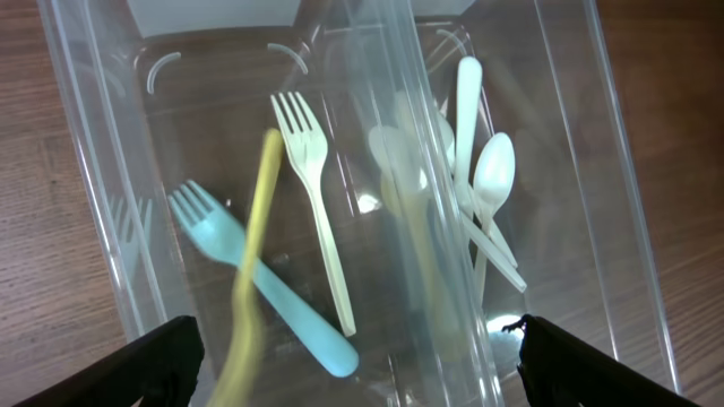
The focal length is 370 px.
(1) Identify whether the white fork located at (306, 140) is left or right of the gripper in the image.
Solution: left
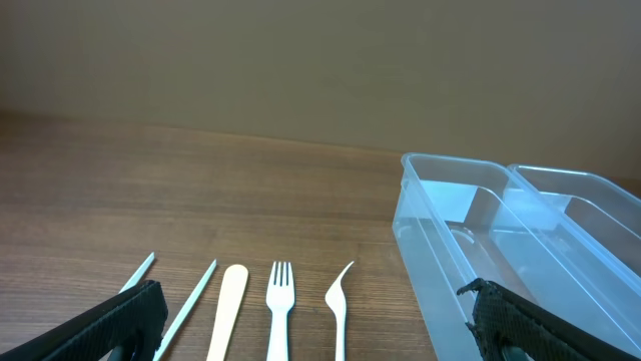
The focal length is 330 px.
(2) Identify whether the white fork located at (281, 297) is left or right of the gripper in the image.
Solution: left
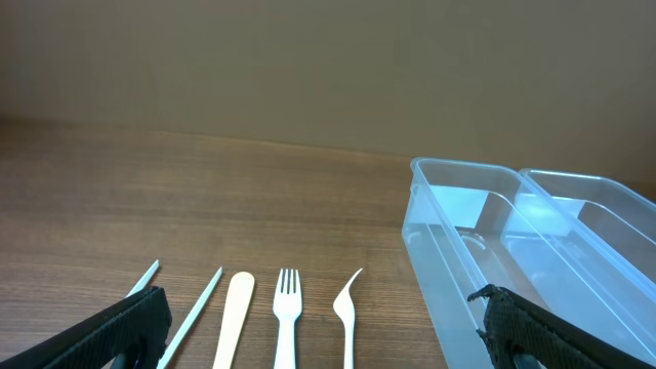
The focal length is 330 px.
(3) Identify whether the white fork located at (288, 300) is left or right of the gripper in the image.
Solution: left
